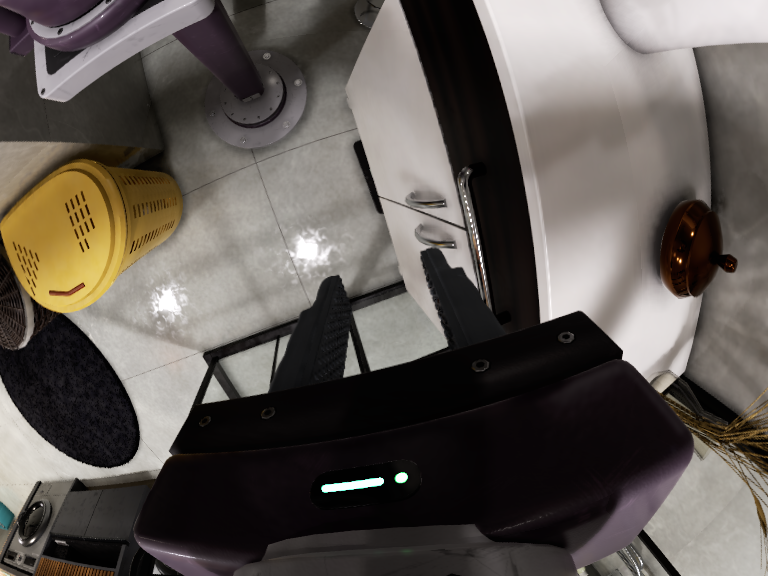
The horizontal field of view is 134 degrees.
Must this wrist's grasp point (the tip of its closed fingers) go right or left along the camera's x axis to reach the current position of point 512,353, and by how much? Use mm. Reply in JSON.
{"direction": "right", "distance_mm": 27}

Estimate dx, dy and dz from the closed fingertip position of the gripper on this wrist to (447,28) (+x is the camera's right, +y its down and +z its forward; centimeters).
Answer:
(6.5, -26.3, 7.4)

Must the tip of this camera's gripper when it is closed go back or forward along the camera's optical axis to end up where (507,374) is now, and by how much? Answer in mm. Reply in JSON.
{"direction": "back", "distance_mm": 124}

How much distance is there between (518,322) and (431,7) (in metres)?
0.384

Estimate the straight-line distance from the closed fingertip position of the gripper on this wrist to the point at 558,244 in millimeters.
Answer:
178

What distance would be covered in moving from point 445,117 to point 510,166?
0.443 ft

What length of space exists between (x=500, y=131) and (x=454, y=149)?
11.5cm

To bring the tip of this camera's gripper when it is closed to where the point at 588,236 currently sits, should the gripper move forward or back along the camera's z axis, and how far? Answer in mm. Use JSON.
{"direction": "forward", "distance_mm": 83}

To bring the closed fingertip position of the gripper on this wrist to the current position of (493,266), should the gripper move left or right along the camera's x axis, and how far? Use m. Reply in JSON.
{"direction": "right", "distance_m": 0.138}

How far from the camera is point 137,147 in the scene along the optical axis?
733mm

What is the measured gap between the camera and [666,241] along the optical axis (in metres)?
0.273

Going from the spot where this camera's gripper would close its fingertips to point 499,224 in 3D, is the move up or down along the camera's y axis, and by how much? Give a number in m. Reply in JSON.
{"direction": "up", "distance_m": 0.067}

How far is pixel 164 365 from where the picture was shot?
3.927 ft

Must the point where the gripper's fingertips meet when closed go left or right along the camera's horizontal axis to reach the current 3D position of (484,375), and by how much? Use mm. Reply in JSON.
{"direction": "right", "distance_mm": 20}

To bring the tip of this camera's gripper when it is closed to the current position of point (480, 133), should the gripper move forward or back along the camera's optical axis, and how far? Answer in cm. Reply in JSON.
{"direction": "forward", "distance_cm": 11.8}

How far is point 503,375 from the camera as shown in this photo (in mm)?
62

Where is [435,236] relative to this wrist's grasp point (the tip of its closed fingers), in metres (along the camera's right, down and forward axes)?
(0.095, -0.092, 0.411)

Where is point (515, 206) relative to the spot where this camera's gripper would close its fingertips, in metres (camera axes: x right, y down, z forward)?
(0.129, -0.076, 0.113)

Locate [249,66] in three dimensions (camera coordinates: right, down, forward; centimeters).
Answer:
(-32.3, -53.2, 61.7)

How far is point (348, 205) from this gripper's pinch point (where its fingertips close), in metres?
1.021
